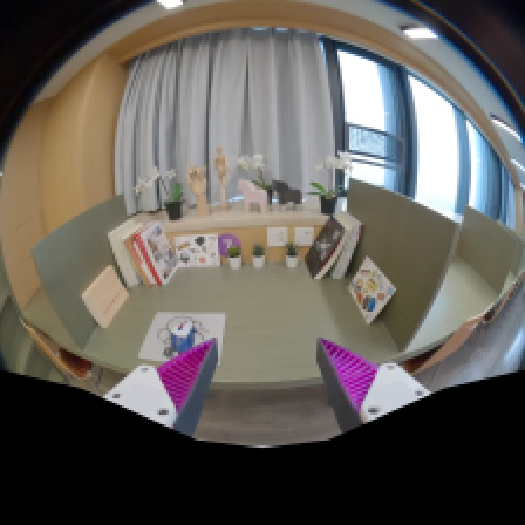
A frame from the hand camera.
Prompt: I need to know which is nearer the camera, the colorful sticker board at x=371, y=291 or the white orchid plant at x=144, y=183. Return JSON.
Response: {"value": "colorful sticker board"}

